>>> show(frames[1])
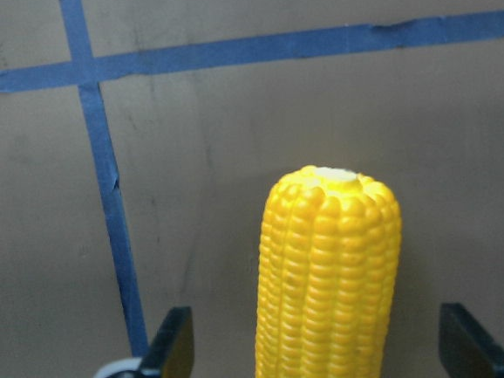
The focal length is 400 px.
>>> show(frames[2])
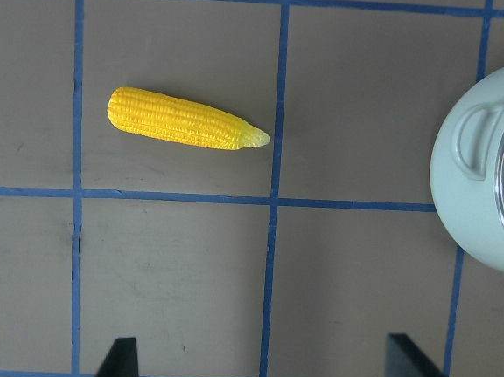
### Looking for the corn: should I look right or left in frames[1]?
right

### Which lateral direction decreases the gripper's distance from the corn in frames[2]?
left

